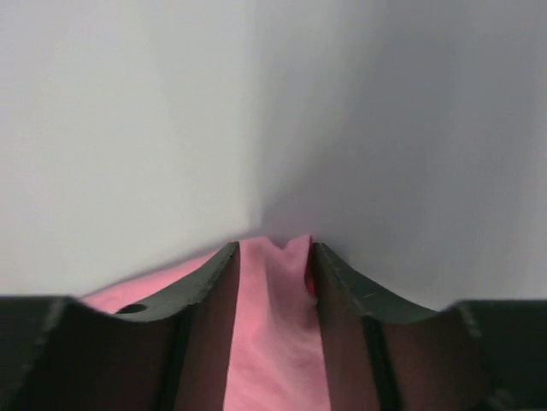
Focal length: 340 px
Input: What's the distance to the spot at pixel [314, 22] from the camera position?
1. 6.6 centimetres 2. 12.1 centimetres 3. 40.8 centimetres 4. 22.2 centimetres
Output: 2
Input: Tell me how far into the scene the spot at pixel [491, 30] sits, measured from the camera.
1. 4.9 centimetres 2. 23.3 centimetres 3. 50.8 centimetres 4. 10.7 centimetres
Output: 4
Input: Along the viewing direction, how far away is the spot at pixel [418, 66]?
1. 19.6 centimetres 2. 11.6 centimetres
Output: 2
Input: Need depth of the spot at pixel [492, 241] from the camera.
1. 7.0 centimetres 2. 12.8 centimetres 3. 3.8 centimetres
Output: 2
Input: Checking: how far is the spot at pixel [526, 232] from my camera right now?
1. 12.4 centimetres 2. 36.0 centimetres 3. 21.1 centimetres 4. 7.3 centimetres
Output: 1
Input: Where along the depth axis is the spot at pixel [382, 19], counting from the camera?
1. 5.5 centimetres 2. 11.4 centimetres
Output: 2
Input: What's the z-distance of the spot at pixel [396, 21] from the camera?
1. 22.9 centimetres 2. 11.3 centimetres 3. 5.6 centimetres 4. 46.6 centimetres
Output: 2
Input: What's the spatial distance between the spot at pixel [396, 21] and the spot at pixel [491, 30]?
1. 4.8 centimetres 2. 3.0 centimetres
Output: 2
